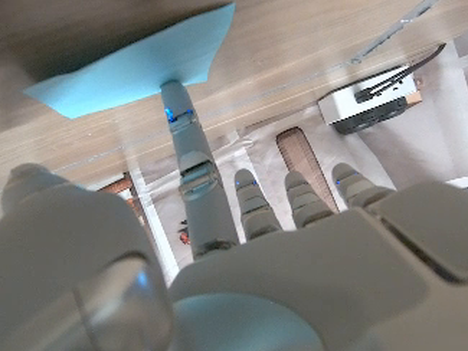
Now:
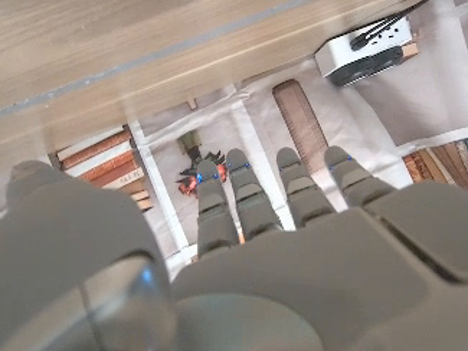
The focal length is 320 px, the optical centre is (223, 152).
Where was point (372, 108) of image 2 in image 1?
[376, 156]
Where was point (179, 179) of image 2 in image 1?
[180, 228]
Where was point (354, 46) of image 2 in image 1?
[359, 99]
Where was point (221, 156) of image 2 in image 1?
hidden
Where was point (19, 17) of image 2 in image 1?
[23, 141]
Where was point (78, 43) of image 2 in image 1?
[83, 143]
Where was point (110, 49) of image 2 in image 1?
[115, 139]
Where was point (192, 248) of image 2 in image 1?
hidden
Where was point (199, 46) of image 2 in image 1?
[205, 119]
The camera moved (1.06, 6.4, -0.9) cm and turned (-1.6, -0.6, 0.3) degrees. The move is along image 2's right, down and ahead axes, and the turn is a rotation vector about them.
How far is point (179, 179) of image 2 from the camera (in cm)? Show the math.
Same point in image 1: (180, 228)
Lens distortion: small, but non-square pixels can throw off triangulation
Depth by eye ~ 58.9 cm
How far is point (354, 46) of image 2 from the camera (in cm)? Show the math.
Same point in image 1: (359, 99)
Lens distortion: small, but non-square pixels can throw off triangulation
Depth by eye ~ 52.7 cm
